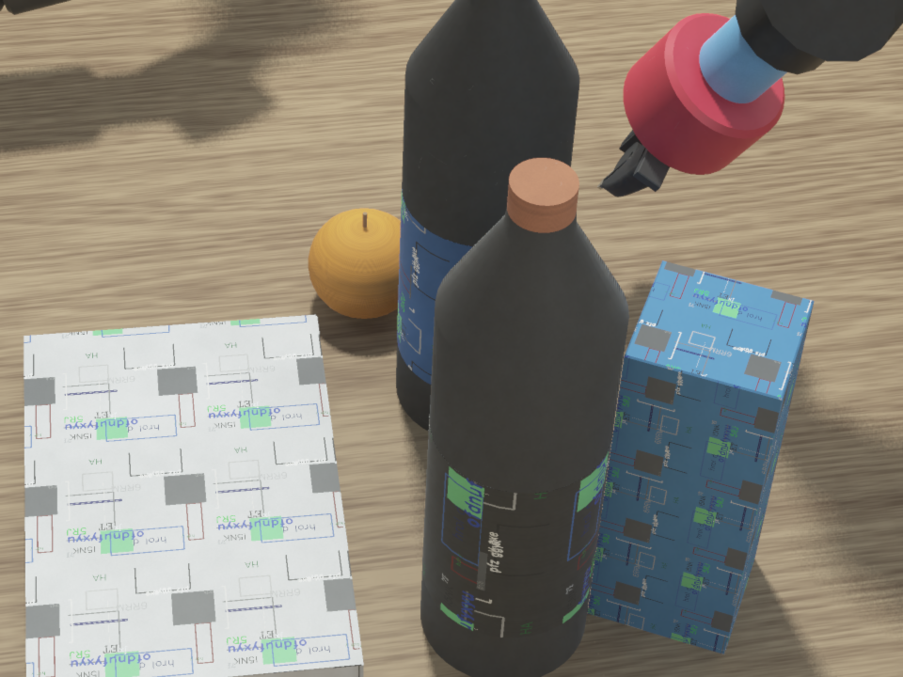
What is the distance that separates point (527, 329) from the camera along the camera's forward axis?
947 mm

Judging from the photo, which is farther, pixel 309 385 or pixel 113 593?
pixel 309 385

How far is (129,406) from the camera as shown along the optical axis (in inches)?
47.77

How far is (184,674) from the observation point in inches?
43.04

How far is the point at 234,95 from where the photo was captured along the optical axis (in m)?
1.431

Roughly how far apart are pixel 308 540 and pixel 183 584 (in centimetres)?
7.0

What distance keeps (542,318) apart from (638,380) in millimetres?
90

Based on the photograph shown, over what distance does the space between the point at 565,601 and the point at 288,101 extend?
47.5 cm

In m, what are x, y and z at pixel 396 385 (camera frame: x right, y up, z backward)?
(-0.032, -0.027, -1.257)

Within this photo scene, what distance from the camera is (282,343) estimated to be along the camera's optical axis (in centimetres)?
125.1

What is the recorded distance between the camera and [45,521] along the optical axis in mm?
1156

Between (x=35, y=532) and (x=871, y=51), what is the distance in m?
0.497

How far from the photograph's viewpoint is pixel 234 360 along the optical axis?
124.0 centimetres

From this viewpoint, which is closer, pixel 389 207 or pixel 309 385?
pixel 309 385

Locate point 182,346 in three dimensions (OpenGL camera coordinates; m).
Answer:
(-0.154, -0.005, -1.246)

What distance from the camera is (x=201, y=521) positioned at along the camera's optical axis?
3.806 ft

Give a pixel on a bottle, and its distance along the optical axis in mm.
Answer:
[520, 433], 980 mm

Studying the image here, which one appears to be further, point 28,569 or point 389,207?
point 389,207
